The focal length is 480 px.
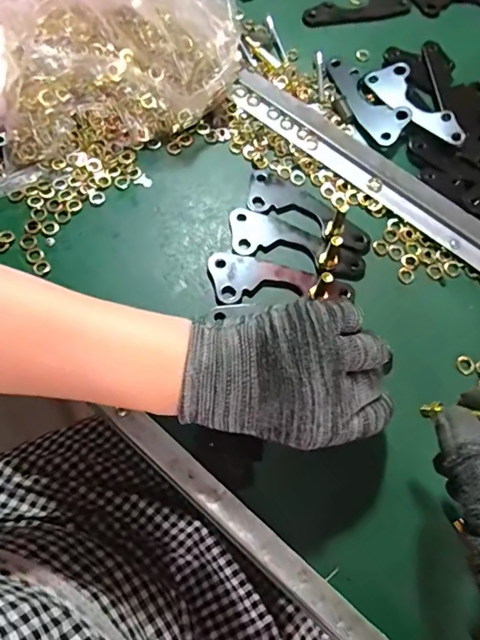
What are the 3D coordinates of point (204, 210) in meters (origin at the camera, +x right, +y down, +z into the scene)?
(-0.029, -0.089, 0.391)

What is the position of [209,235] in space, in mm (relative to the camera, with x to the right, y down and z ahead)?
(-24, -67, 383)

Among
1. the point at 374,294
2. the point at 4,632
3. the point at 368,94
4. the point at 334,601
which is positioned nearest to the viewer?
the point at 4,632

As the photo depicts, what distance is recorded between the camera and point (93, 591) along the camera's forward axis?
1.086 ft

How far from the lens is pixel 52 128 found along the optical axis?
0.394 m

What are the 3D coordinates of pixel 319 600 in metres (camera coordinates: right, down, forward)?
(0.047, 0.167, 0.287)

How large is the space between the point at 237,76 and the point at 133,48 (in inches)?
3.69

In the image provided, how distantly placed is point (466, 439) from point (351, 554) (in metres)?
0.113

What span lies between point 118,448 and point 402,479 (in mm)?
283

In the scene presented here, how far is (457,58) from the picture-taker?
0.468 metres

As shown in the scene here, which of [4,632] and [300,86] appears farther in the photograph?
[300,86]

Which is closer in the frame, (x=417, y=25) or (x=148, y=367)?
(x=148, y=367)

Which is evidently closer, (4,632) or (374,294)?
(4,632)

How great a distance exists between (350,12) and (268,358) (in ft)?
1.336

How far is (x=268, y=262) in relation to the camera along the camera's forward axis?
37.5 cm

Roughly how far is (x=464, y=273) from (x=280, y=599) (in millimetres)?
335

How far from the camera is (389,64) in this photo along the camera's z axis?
1.478ft

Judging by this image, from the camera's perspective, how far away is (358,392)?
268 mm

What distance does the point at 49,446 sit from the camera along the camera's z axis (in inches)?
18.67

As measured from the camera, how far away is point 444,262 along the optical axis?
383mm

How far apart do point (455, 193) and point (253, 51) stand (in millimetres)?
229

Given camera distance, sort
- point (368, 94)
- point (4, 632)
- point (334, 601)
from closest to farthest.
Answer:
point (4, 632) → point (334, 601) → point (368, 94)

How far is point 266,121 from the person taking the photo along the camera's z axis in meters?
0.425
